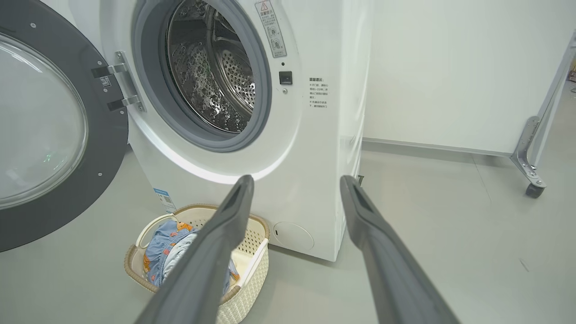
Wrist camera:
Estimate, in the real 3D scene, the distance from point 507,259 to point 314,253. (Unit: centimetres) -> Taking depth into account, point 507,259 and point 314,253 are 49.6 cm apart.
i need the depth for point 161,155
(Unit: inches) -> Measured from the camera, point 161,155 is 22.4 in away.
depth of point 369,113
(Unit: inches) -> Point 369,113 lies at roughly 36.2 in from the camera.
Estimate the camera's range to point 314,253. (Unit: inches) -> The camera is separated from point 314,253 by 22.0 in.
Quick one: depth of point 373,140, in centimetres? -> Point 373,140 sits 98.3 cm from the camera.
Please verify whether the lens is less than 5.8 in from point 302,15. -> no
